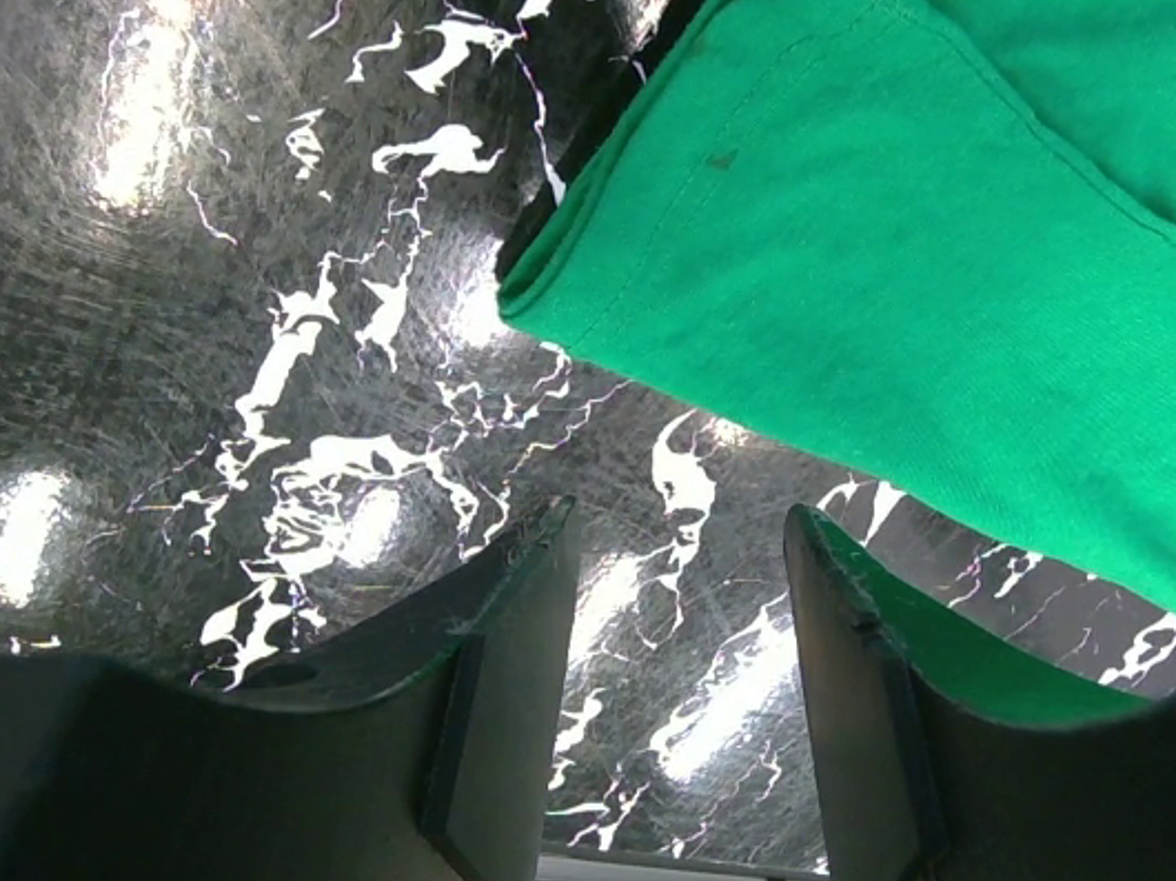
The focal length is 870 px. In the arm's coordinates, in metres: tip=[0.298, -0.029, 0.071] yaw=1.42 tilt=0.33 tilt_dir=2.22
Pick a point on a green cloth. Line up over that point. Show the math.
Green cloth: at (997, 198)
Going straight down, the gripper lands at: (627, 351)
Gap right in the image ~ 0.085 m
Gap up in the image ~ 0.029 m
Image right, in the arm's axes = (cos(yaw), sin(yaw)) = (cos(1.42), sin(1.42)) = (0.150, 0.989)
Image up, in the arm's axes = (-sin(yaw), cos(yaw)) = (-0.989, 0.150)
Move = gap right * image right + gap up * image up = 0.085 * (0.150, 0.989) + 0.029 * (-0.989, 0.150) = (-0.016, 0.088) m
Goal = tip + move = (0.298, -0.029) + (-0.016, 0.088) = (0.282, 0.059) m
Length of the move = sqrt((-0.016)**2 + 0.088**2) = 0.089 m
Already lined up (within 0.02 m)? 0.089 >= 0.02, so no
